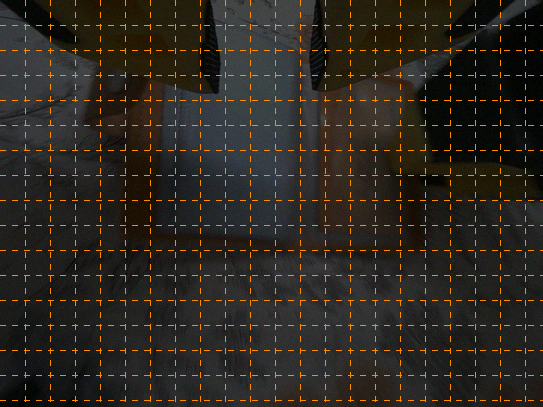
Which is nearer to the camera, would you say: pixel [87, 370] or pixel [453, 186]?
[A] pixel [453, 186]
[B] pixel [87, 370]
[B]
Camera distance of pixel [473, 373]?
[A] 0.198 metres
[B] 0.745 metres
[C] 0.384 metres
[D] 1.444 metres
[A]
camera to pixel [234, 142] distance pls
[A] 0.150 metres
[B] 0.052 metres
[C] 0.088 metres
[A]
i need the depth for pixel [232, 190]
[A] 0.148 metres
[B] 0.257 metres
[A]
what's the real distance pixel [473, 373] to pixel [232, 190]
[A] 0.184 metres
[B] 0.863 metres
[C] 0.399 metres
[A]
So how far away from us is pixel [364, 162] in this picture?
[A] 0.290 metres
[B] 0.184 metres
[B]
